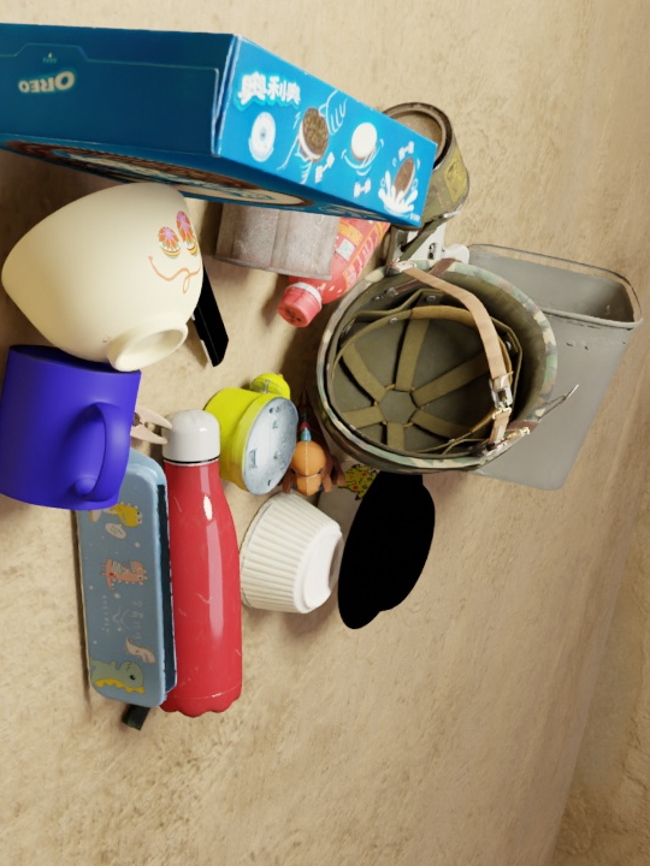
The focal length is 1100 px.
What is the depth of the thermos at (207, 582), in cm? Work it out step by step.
Edges: (201, 410), (199, 716)
Real size across the line of sight ≈ 23.8 cm
Size in pixels = √((201 − 199)² + (716 − 410)²) = 306 px
Distance from the camera = focal length × real size / size in pixels = 1100 × 23.8 / 306 = 85.6 cm
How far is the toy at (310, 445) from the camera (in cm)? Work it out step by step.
Edges: (304, 393), (283, 491)
Real size across the line of sight ≈ 9.0 cm
Size in pixels = √((304 − 283)² + (491 − 393)²) = 100 px
Distance from the camera = focal length × real size / size in pixels = 1100 × 9.0 / 100 = 99.0 cm
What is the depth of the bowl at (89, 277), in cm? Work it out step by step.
Edges: (0, 277), (203, 277)
Real size across the line of sight ≈ 11.8 cm
Size in pixels = 203 − 0 = 203 px
Distance from the camera = focal length × real size / size in pixels = 1100 × 11.8 / 203 = 63.9 cm
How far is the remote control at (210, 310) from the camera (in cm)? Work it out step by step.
Edges: (205, 267), (214, 366)
Real size across the line of sight ≈ 7.3 cm
Size in pixels = √((214 − 205)² + (366 − 267)²) = 99 px
Distance from the camera = focal length × real size / size in pixels = 1100 × 7.3 / 99 = 81.1 cm
